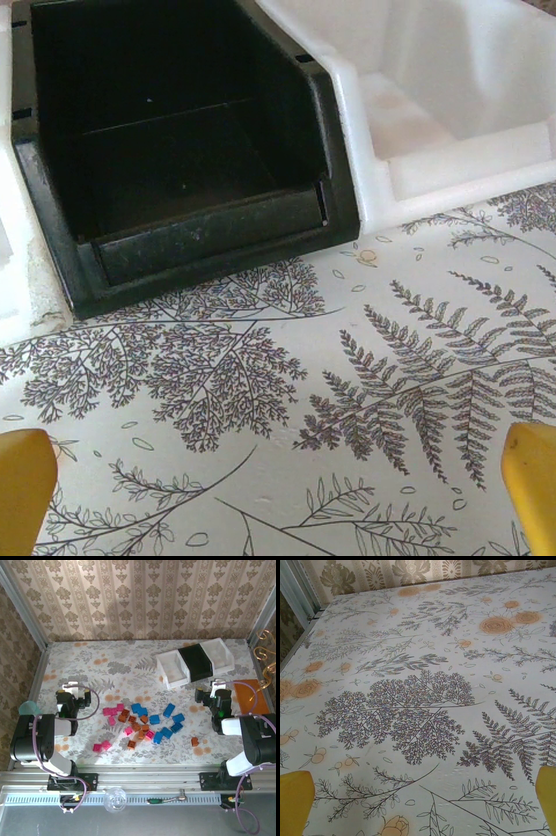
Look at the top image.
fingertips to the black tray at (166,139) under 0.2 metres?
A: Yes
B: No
B: No
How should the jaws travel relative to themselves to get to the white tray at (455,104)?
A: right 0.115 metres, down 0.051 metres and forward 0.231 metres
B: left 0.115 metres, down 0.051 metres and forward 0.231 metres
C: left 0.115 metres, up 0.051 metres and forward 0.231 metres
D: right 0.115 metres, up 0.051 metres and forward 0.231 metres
D: right 0.115 metres, up 0.051 metres and forward 0.231 metres
